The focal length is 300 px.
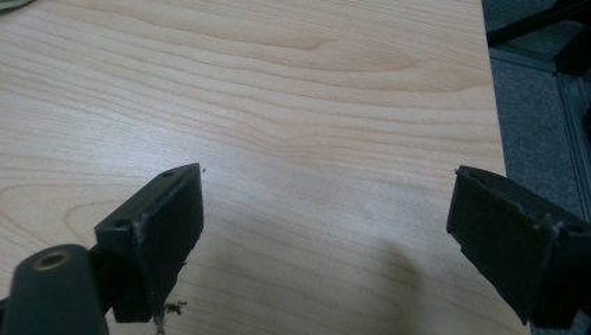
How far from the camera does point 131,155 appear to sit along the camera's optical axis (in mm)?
126

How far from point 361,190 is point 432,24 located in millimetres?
131

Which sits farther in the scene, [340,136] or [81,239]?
[340,136]

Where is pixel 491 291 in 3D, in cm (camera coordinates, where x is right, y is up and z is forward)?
(7.2, -4.6, 11.1)

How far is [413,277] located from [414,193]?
35mm

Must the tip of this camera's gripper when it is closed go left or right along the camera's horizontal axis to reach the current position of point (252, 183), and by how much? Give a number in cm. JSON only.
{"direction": "left", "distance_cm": 2.6}

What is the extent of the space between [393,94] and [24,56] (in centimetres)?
18.7

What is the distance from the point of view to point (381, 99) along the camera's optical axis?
15.3 centimetres

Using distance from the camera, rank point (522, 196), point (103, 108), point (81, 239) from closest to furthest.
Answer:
point (522, 196)
point (81, 239)
point (103, 108)

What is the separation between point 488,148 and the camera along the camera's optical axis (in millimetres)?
143

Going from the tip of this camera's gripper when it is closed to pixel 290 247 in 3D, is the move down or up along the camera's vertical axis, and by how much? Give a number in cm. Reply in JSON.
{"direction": "down", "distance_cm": 2.3}

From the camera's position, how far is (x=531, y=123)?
907mm

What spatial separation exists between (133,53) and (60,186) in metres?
0.08

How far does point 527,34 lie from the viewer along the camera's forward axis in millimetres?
1124

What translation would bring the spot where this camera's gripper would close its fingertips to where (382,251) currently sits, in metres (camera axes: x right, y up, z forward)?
(0.024, -0.025, 0.002)

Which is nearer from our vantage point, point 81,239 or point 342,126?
point 81,239

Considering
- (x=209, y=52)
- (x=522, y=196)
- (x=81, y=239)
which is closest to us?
(x=522, y=196)

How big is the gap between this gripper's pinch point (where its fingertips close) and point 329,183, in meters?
0.02

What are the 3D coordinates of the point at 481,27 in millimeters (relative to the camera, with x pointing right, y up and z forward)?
(118, 88, 190)

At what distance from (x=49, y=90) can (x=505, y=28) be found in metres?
1.33

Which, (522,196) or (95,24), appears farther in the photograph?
(95,24)

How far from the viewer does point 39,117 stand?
0.13 meters

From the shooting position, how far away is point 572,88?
99.3 centimetres

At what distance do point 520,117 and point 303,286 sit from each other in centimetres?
107.5

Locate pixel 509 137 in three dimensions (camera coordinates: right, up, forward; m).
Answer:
(0.624, 0.086, 0.875)

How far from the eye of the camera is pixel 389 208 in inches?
4.86

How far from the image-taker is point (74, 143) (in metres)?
0.13
